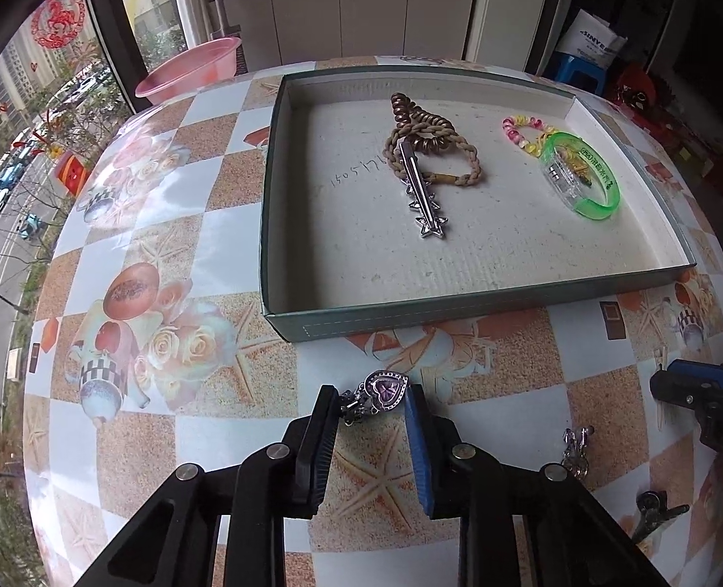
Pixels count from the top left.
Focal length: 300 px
> Please tell me the depth of the tray near (x=477, y=262) as seen from the camera. A rough figure will do.
About 154 mm
> Say which is more distant from the camera: pixel (x=126, y=253) or the heart pendant near (x=386, y=391).
Pixel (x=126, y=253)
> From where this photo was taken, how far away is pixel (x=515, y=138)? A rough figure will do.
About 199 mm
> Is pixel (x=364, y=314) nearer than 60 mm to the camera or not? Reply YES or NO.
NO
